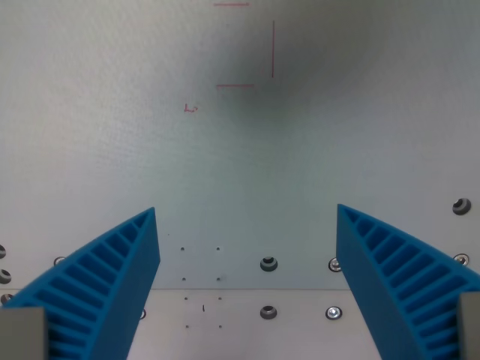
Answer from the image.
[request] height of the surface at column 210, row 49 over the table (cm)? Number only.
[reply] 0.0
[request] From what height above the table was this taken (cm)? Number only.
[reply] 40.4
